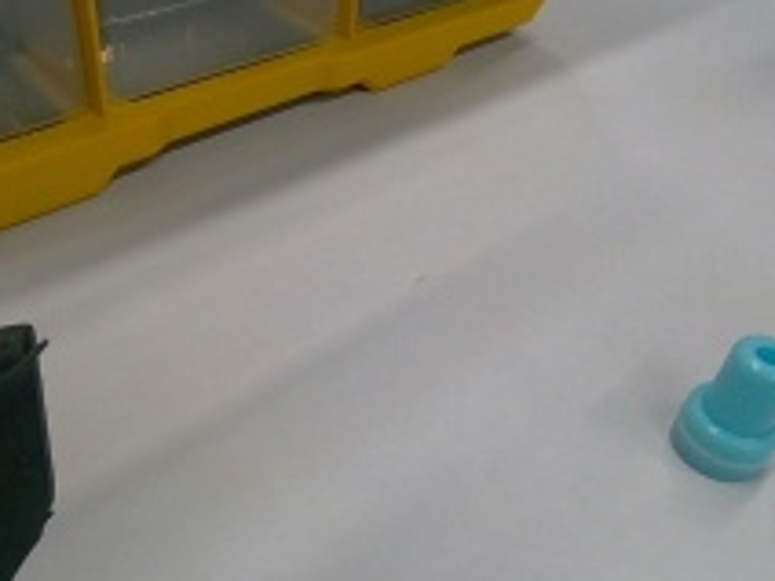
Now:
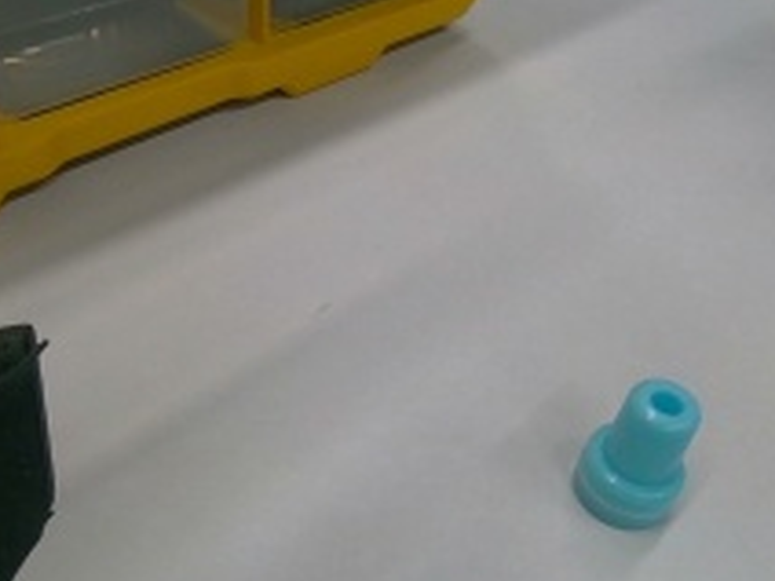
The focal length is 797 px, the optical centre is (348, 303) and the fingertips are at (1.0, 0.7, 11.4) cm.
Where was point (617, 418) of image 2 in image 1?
[719, 374]
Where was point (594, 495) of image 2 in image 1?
[695, 447]
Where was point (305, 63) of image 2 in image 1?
[385, 60]
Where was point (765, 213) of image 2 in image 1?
out of view
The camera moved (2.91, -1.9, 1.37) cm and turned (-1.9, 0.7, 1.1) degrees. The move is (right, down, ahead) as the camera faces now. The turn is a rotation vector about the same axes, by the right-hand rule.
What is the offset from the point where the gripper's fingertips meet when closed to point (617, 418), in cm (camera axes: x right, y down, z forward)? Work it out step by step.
Match in image 1: (719, 374)
Lens distortion: small
With the camera's turn undone = (719, 374) rotated by (1.9, -0.7, -1.1) degrees = (707, 340)
Disparity in x = 707 − 617 = 90 px
Pixels from centre = 707 − 348 = 359 px
Depth = (focal length × move right − pixels from centre × move ahead) / disparity = (797 × 2.91 − 359 × 1.37) / 90 = (2319.27 − 491.83) / 90 = 1827.44 / 90 = 20.3 cm
Right of the camera = (x − centre x) × depth / focal length = (617 − 348) × 20.3 / 797 = 6.9 cm
Down from the camera = (y − centre y) × depth / focal length = (418 − 303) × 20.3 / 797 = 2.9 cm
Offset = (right, down, depth) − fingertips = (6.9, 2.9, 20.3) − (1.0, 0.7, 11.4) = (5.9, 2.2, 8.9) cm
If I closed now, would that point be between the fingertips? no
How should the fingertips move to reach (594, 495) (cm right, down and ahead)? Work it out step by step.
Match in image 1: (695, 447)
Lens distortion: small
With the camera's turn undone = (695, 447) rotated by (1.9, -0.7, -1.1) degrees = (684, 413)
Disparity in x = 684 − 594 = 90 px
Pixels from centre = 684 − 348 = 336 px
Depth = (focal length × move right − pixels from centre × move ahead) / disparity = (797 × 2.91 − 336 × 1.37) / 90 = (2319.27 − 460.32) / 90 = 1858.95 / 90 = 20.7 cm
Right of the camera = (x − centre x) × depth / focal length = (594 − 348) × 20.7 / 797 = 6.4 cm
Down from the camera = (y − centre y) × depth / focal length = (495 − 303) × 20.7 / 797 = 5.0 cm
Offset = (right, down, depth) − fingertips = (6.4, 5.0, 20.7) − (1.0, 0.7, 11.4) = (5.4, 4.3, 9.3) cm
If I closed now, would that point be between the fingertips? no
